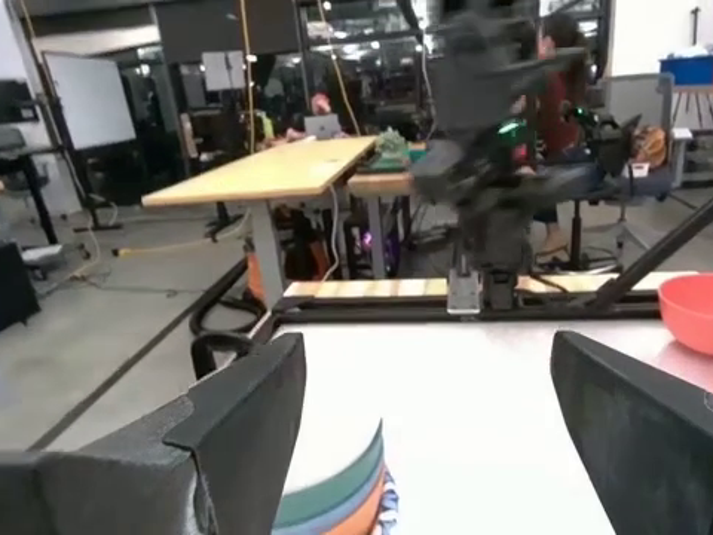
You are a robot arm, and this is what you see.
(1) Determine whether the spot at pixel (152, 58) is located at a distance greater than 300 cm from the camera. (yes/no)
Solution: Yes
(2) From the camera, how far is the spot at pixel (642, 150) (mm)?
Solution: The camera is 2871 mm from the spot at pixel (642, 150).
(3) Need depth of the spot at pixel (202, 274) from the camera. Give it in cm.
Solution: 380 cm.
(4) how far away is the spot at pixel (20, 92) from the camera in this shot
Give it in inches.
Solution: 145 in, roughly.
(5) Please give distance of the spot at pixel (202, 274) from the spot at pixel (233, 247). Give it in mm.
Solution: Somewhere around 688 mm.
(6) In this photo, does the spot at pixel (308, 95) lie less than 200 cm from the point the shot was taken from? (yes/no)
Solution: No
